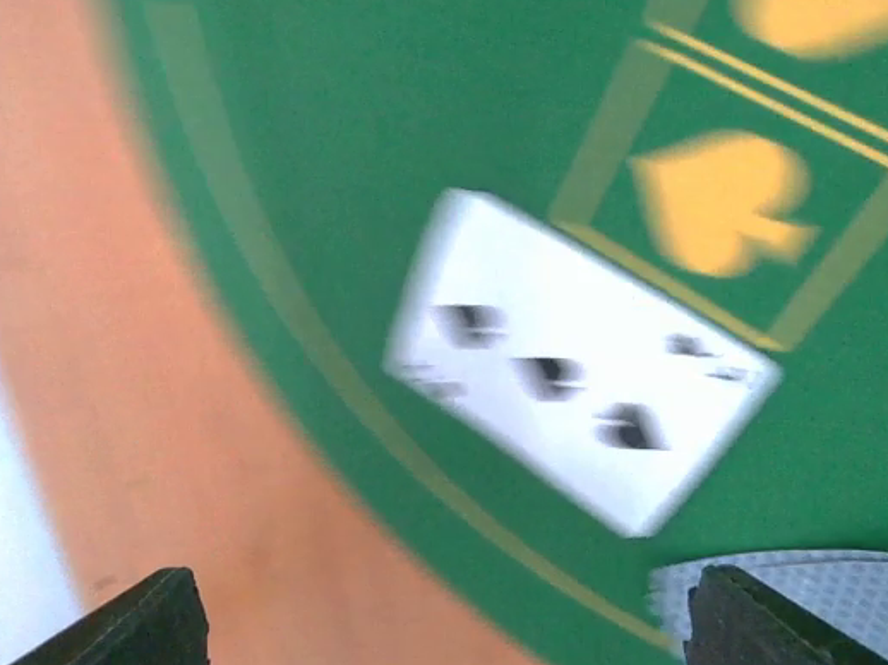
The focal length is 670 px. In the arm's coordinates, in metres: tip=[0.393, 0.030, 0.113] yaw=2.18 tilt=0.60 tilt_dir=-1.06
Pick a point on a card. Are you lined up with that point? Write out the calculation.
Card: pixel (599, 381)
Spot straight below the gripper: (652, 395)
Offset right in the picture ≈ -0.014 m
Offset up in the picture ≈ 0.000 m
Picture right, in the arm's axes = (cos(yaw), sin(yaw)) = (cos(2.18), sin(2.18)) = (-0.572, 0.820)
Picture up, in the arm's axes = (-sin(yaw), cos(yaw)) = (-0.820, -0.572)
Move = offset right × picture right + offset up × picture up = -0.014 × (-0.572, 0.820) + 0.000 × (-0.820, -0.572) = (0.008, -0.011) m
Goal = tip + move = (0.393, 0.030) + (0.008, -0.011) = (0.401, 0.019) m
Length of the move = √(0.008² + (-0.011)²) = 0.014 m
Lined up (within 0.02 m)? 0.014 < 0.02, so yes
